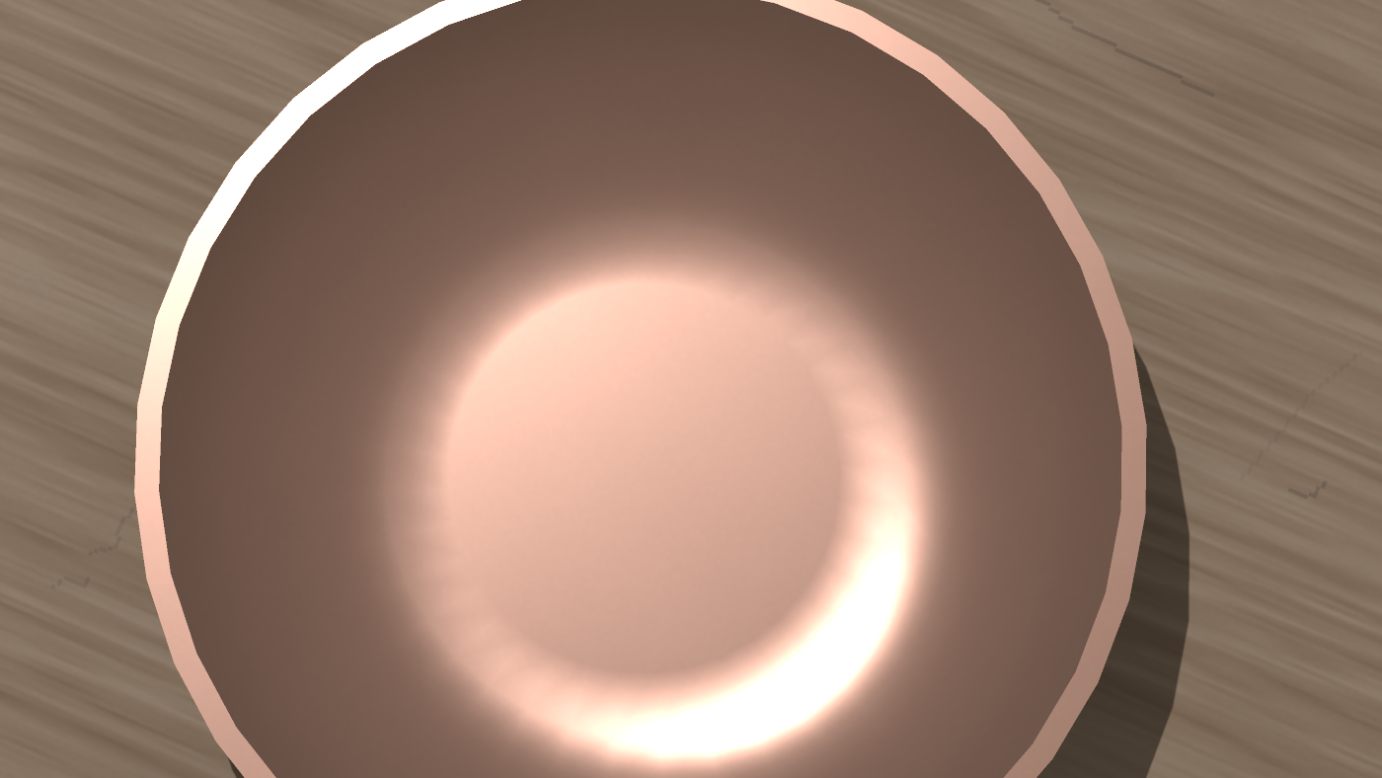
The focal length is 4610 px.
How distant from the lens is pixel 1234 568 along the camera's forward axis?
1.923ft

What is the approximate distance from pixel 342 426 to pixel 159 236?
35mm

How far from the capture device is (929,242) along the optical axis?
1.905 ft

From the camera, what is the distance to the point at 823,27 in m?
0.569

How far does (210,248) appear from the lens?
22.26 inches

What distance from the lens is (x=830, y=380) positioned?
1.921 ft

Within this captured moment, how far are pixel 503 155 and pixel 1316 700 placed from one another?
0.407 feet

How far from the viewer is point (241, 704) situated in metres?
0.562

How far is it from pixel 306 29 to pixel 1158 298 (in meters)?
0.115

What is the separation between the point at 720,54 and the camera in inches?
22.73

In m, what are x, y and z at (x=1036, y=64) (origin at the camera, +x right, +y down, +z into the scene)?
(0.045, -0.042, 0.594)

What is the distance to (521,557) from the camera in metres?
0.583

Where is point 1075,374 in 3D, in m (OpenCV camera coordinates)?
(0.048, -0.002, 0.570)

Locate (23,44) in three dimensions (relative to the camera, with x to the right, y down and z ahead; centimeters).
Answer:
(-8.6, -4.4, 59.5)

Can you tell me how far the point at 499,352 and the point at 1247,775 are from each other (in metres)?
0.109

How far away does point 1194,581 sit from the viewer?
0.586 meters

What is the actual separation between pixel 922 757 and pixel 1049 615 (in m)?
0.024

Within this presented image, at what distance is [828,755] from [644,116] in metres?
0.084
